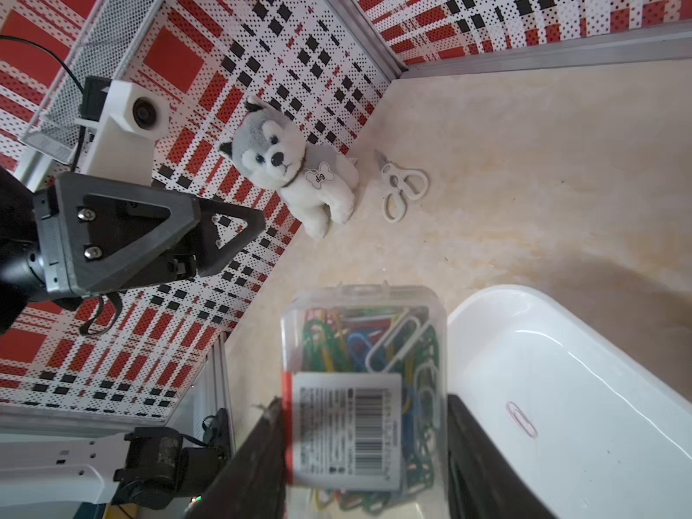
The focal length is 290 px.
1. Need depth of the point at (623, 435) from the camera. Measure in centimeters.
18.5
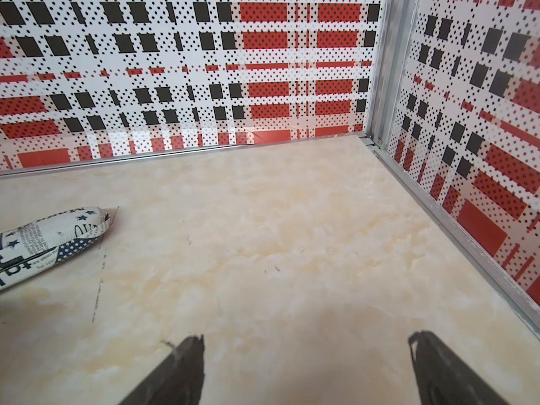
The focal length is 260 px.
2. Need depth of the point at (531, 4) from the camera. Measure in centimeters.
22.0
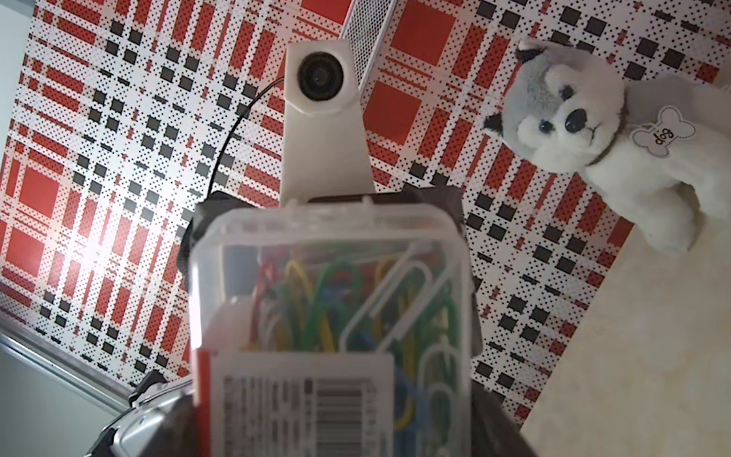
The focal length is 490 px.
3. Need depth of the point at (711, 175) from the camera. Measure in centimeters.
46.1
